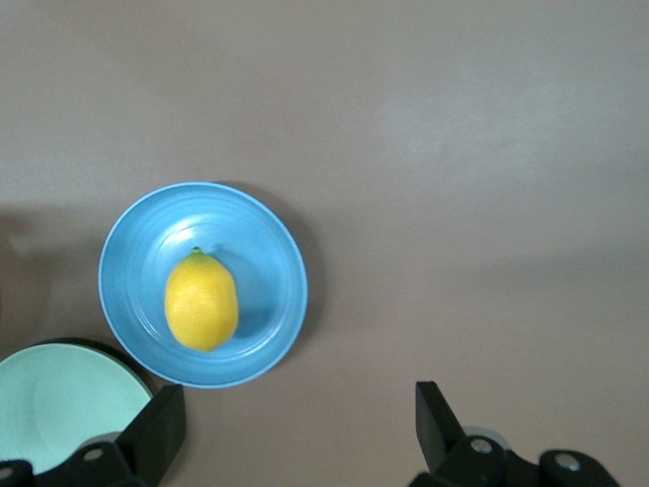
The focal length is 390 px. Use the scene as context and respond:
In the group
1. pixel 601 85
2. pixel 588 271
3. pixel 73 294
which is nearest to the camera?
pixel 601 85

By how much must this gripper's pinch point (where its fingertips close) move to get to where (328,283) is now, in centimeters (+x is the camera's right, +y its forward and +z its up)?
(1.2, 21.4, 2.3)

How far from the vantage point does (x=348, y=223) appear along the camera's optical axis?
0.368 meters

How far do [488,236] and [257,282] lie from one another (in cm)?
21.9

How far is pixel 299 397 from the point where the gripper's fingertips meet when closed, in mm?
252

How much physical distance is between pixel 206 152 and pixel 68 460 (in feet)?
0.994

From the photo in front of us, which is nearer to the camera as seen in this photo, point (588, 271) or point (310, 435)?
point (588, 271)

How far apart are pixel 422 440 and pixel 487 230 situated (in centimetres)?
26.3

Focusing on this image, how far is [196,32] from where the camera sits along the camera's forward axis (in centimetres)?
35.0

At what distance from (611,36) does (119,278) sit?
1.595 feet

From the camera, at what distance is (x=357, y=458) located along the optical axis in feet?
1.319

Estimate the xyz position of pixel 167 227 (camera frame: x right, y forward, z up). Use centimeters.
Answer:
(-14.9, 36.6, 1.6)

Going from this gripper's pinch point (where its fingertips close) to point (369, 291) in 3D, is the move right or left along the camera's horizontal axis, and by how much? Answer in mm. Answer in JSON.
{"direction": "right", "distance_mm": 52}

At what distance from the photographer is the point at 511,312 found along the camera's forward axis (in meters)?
0.371

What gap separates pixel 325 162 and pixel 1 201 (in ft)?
1.055

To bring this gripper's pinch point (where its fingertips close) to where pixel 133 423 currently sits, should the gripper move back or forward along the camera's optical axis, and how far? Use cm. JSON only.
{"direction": "back", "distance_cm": 4.5}

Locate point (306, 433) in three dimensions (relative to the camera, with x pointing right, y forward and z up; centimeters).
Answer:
(-2.1, 40.2, -19.4)

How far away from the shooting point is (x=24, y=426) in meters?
0.406

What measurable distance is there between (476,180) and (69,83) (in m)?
0.387

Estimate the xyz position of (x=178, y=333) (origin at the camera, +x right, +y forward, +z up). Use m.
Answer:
(-0.125, 0.329, -0.074)

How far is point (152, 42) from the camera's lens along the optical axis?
35.3cm

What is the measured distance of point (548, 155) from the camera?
1.142 ft

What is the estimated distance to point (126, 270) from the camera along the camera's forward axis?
36.7cm

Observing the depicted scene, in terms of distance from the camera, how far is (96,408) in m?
0.400

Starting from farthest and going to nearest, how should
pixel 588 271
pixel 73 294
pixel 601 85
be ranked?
pixel 73 294 → pixel 588 271 → pixel 601 85

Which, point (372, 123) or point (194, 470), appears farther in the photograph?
point (194, 470)

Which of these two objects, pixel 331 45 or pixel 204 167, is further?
pixel 204 167
